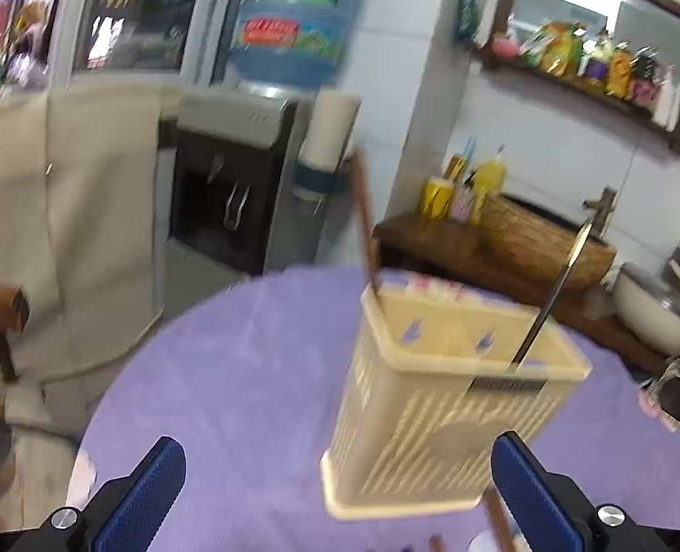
Give the 3D distance separating the spot at (62, 432) and the spot at (277, 551). In millimeters, please.

around 322 mm

please estimate depth for the spot at (451, 102)
In millimeters, please.

around 1079 mm

How far away from the viewer does the spot at (235, 171) sit (millimeters)?

around 800 mm

